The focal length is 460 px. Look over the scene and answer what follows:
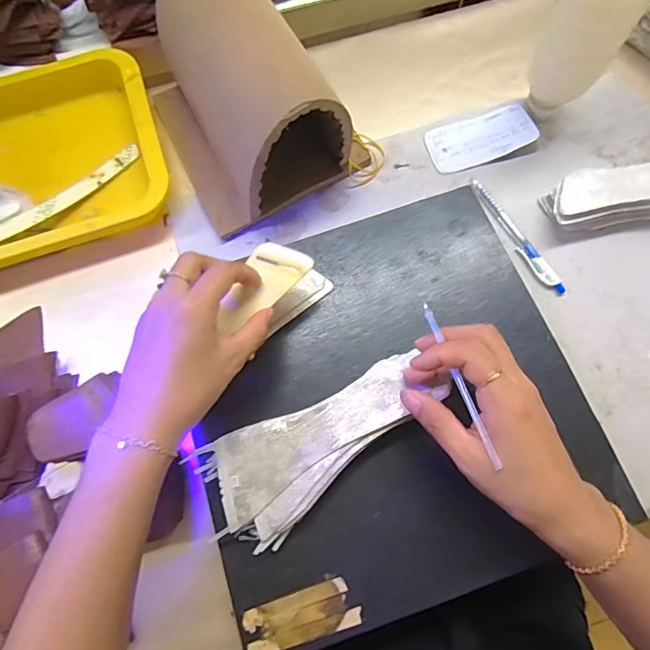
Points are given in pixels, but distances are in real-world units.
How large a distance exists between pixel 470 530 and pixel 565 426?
11.2 cm

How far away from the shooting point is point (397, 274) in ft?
1.324

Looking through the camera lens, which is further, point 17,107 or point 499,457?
point 17,107

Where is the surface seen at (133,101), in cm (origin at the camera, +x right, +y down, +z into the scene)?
(-18.4, -21.6, 44.4)

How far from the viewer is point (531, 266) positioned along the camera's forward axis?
1.376 ft

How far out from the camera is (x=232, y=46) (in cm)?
34.9

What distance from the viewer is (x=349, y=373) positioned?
380 millimetres

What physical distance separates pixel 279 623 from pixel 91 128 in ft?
1.633

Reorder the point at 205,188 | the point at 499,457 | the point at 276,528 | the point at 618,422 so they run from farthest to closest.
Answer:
the point at 205,188 → the point at 618,422 → the point at 276,528 → the point at 499,457

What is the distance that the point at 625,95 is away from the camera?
464mm

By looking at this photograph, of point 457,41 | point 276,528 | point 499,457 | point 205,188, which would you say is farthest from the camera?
point 457,41

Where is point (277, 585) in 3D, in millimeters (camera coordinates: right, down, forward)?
(-34, 187, 342)

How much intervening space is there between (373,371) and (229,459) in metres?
0.123

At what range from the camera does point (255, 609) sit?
0.343 meters

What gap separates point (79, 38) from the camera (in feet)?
1.555

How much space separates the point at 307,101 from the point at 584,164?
290mm

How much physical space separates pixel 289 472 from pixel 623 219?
0.363m

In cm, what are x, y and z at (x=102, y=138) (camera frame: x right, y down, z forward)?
(-23.9, -20.1, 49.6)

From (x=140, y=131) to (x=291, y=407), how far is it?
11.64 inches

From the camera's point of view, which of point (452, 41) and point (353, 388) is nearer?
point (353, 388)

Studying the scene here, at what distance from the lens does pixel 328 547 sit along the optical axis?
348mm

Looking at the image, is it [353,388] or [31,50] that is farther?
[31,50]

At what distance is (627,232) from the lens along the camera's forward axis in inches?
16.98
